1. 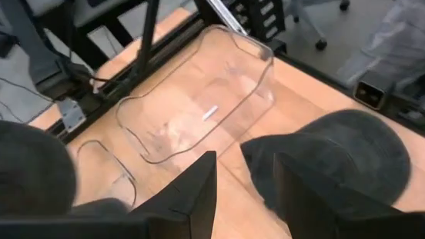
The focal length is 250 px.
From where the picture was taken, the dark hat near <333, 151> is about 32 cm away.
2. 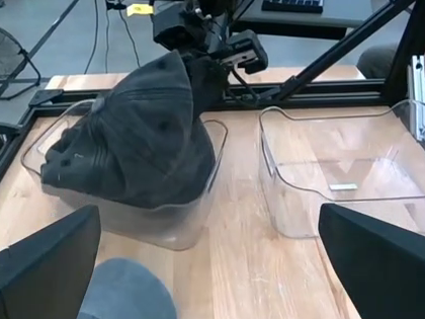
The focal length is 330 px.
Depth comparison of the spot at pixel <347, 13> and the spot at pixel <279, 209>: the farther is the spot at pixel <347, 13>.
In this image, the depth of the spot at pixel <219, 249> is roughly 44 cm.
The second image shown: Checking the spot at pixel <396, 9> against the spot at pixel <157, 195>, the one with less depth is the spot at pixel <157, 195>.
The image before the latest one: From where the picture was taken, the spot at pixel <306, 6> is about 160 cm away.
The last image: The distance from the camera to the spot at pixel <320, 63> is 62 cm.
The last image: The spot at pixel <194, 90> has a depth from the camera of 40 cm.
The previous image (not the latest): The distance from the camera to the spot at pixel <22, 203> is 26 cm.
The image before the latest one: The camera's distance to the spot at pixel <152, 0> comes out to 53 cm.
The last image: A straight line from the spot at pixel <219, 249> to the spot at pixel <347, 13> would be 75 cm long.
